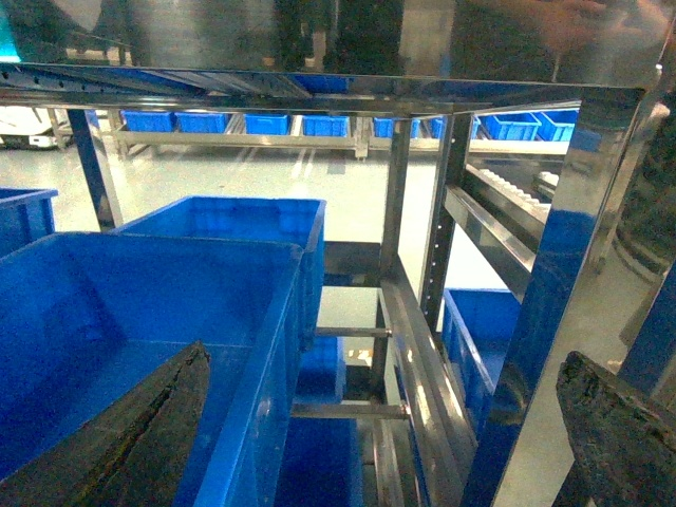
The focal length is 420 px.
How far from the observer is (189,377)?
0.287ft

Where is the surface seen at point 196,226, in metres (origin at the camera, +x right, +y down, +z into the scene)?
(-0.346, -0.087, 0.986)

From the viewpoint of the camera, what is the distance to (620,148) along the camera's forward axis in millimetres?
144

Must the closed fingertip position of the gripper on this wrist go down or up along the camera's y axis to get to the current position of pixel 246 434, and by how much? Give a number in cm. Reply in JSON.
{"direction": "down", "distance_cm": 8.6}

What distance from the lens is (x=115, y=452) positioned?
0.07 metres

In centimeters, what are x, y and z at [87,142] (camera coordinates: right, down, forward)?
(-53.6, -25.4, 87.3)

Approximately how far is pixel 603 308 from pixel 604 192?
0.05 metres

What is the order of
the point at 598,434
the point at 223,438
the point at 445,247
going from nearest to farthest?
1. the point at 598,434
2. the point at 223,438
3. the point at 445,247

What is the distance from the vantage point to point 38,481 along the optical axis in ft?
0.20

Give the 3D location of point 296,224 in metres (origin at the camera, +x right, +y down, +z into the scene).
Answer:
(-0.115, -0.093, 0.996)

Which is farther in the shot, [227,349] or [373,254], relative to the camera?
[373,254]

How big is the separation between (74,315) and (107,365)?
0.09 m

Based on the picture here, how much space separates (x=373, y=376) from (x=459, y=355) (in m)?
0.28

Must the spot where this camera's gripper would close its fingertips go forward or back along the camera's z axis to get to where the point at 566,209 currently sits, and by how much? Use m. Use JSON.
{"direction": "forward", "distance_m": 0.064}

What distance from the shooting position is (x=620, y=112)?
0.14 metres

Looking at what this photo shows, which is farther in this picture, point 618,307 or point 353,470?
point 353,470

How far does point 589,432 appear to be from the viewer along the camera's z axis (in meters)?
0.09

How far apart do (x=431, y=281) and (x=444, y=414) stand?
1.650ft

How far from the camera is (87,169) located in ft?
2.98

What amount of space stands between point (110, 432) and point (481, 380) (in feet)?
2.89

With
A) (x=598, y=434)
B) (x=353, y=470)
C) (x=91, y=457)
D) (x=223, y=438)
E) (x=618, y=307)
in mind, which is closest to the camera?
(x=91, y=457)

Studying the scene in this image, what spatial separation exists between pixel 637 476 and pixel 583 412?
1.6 cm

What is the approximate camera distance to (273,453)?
377mm

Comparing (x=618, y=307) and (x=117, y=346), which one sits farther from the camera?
(x=117, y=346)

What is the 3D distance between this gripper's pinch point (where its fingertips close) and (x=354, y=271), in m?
0.89

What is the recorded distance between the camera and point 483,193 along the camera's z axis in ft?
2.65

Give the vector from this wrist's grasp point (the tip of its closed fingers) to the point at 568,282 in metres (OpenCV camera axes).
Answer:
(0.079, -0.015, 0.065)
